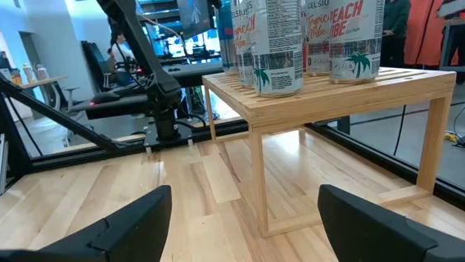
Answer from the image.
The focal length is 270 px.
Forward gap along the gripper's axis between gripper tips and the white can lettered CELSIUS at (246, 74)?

Approximately 0.287 m.

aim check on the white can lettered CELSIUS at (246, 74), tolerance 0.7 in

No.

